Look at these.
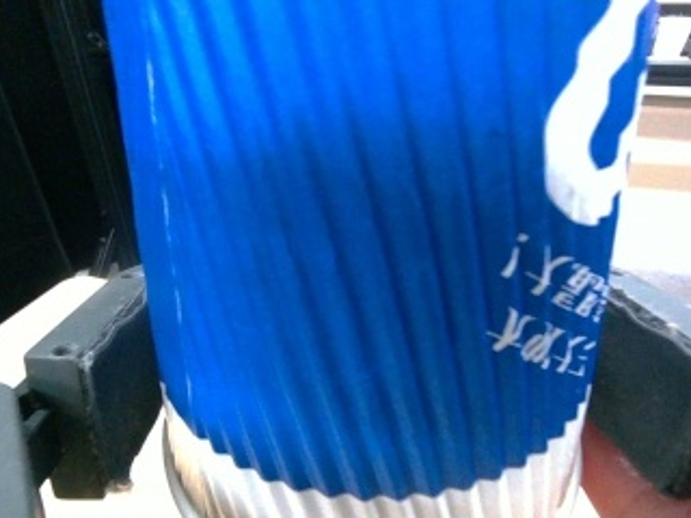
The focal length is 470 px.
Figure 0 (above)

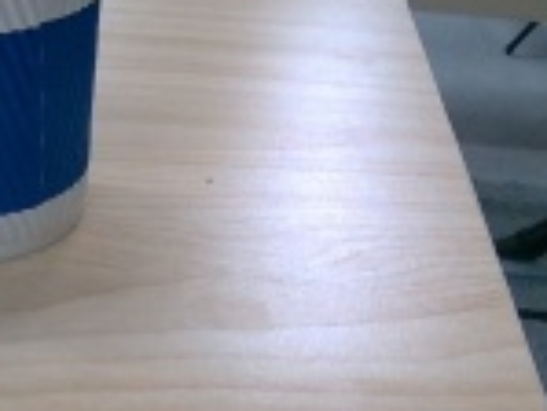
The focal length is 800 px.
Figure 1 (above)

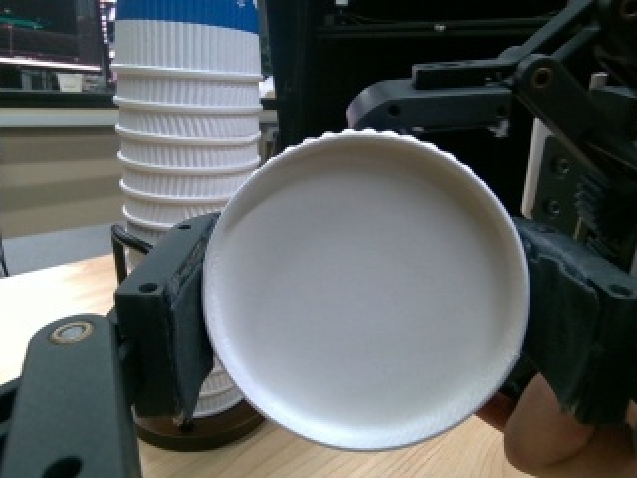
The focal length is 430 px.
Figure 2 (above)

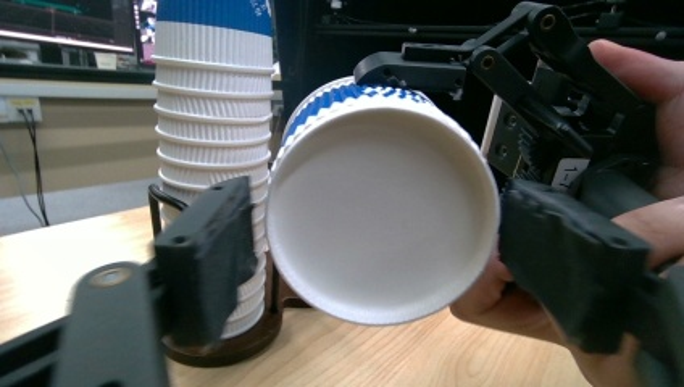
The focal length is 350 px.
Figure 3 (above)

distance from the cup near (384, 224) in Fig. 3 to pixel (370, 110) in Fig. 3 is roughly 0.034 m
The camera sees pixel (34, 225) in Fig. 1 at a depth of 0.223 m.
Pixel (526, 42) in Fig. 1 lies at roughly 2.511 m from the camera.
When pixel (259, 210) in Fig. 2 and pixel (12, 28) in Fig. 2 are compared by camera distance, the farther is pixel (12, 28) in Fig. 2.
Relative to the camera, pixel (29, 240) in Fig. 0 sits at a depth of 1.137 m.
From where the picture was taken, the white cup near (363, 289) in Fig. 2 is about 0.089 m away.
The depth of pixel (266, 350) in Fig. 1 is 0.201 m.
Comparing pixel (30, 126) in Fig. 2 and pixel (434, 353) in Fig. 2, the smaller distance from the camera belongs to pixel (434, 353) in Fig. 2.
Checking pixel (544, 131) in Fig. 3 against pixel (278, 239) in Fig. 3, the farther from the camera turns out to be pixel (544, 131) in Fig. 3.
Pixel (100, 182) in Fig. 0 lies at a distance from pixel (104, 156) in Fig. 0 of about 0.087 m.
